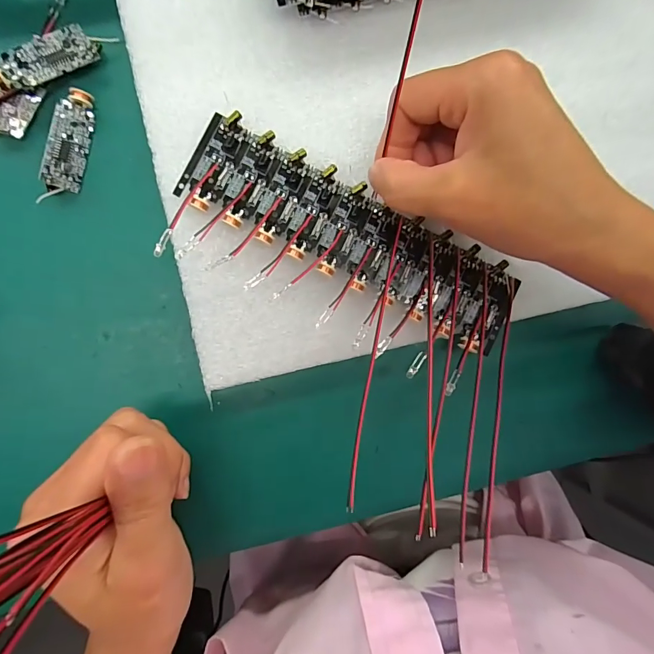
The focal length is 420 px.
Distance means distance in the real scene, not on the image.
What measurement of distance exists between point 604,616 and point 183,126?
275mm

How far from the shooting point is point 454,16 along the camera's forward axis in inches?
7.85

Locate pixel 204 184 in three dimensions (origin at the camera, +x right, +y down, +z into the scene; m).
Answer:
(-0.054, -0.063, 0.183)

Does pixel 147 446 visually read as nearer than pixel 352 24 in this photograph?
Yes

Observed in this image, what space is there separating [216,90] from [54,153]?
76 mm

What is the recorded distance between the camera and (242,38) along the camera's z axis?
187 millimetres

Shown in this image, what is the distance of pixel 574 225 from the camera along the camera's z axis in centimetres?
13.6

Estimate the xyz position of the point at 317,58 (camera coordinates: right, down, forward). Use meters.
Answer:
(-0.005, -0.126, 0.192)

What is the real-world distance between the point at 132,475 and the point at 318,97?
0.576 ft

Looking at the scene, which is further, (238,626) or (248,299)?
(238,626)

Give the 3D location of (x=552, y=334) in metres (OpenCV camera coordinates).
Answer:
(0.124, 0.004, 0.228)

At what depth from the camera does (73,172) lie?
0.612 ft

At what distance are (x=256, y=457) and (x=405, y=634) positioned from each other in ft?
0.321

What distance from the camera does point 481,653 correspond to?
0.171 meters

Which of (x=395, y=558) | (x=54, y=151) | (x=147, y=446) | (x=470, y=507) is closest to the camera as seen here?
(x=147, y=446)

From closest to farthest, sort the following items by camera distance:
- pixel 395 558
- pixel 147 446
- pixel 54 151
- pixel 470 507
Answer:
pixel 147 446 < pixel 54 151 < pixel 395 558 < pixel 470 507

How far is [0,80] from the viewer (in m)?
0.170

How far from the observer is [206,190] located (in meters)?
0.183

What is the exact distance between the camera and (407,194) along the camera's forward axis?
0.156 metres

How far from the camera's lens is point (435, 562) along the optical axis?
0.225 m

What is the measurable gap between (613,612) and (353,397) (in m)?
0.139

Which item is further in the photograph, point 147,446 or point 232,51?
point 232,51

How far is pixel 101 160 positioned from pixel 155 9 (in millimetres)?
71
